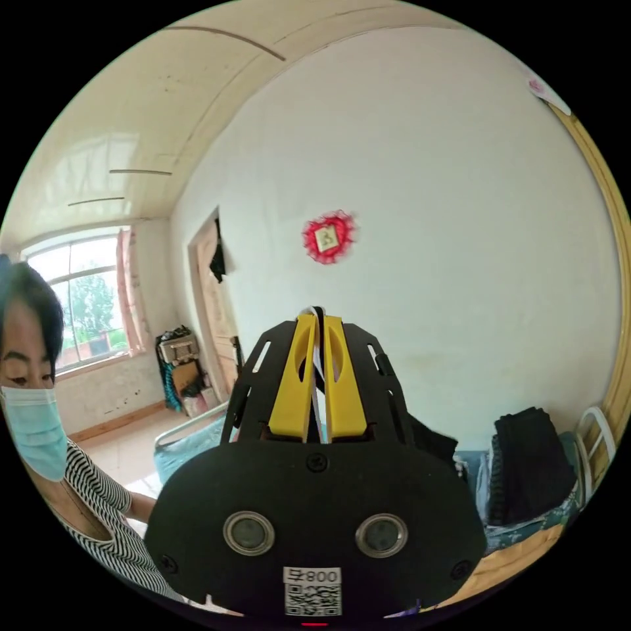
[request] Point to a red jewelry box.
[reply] I don't see any red jewelry box in this image.
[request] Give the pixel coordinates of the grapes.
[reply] No grapes in view, so I can't say.
